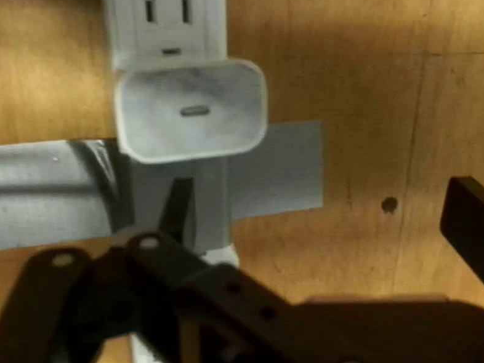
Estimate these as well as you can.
Query: Roughly how long would you say the charging block is (cm)? No need to be exact.
Result: Probably 5 cm.
Query: Ignore everything else; how wide is the charging block (cm)? No need to be exact.
Result: I'd put it at 3 cm.
Query: Estimate depth: the extension sockets. In cm, please. No need to be exact.
Result: Depth: 16 cm.
Query: Give the depth of the charging block relative to the camera. In cm, please. No need to be exact.
Result: Around 14 cm.
